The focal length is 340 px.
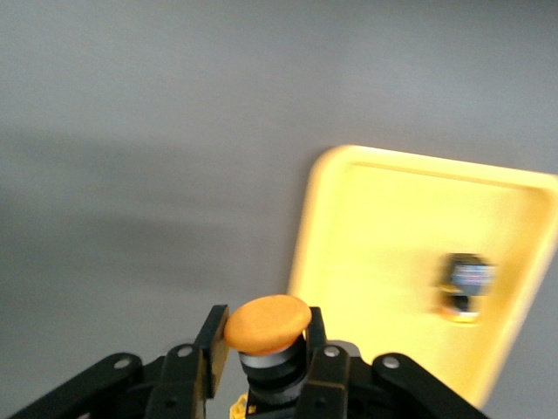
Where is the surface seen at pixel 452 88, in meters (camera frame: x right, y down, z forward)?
(0.168, -0.120, 0.329)

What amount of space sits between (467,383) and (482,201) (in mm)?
249

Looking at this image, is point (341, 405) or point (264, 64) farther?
point (264, 64)

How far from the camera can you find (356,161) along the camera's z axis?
32.0 cm

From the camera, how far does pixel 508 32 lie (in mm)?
314

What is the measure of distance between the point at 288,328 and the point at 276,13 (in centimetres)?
28.2

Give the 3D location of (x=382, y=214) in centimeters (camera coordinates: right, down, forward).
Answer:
(11.0, 0.4, 36.9)

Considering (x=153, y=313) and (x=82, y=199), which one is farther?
(x=153, y=313)

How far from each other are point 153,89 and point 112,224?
0.496 feet

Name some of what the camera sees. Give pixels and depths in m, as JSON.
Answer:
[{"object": "yellow tray", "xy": [375, 236], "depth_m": 0.377}, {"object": "orange-yellow cap", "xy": [268, 321], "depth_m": 0.137}]

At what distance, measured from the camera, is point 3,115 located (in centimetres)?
32.4

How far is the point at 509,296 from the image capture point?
0.391m

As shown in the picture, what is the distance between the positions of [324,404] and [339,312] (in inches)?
13.38

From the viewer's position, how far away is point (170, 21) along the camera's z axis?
302mm

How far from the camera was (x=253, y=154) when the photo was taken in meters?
0.344

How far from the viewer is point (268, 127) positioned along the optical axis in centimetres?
33.6

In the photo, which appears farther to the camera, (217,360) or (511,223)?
(511,223)

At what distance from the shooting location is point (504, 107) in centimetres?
33.7
